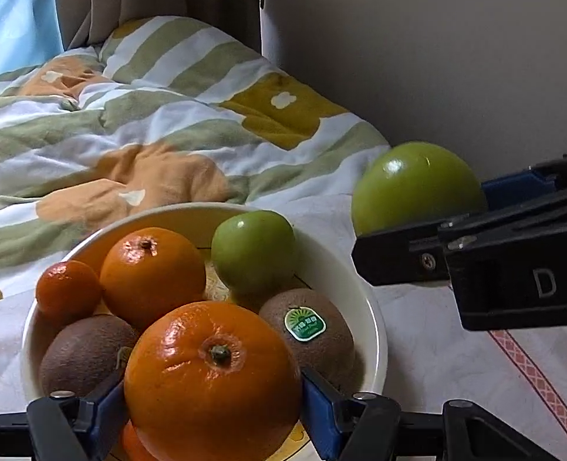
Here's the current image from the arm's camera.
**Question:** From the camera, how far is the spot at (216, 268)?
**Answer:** Approximately 10.4 inches

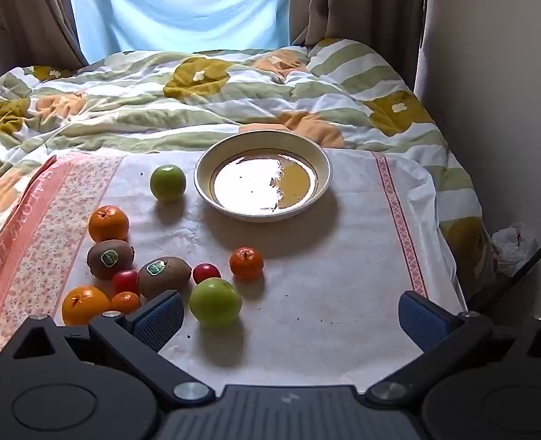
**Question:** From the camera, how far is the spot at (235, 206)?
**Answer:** Approximately 18.8 inches

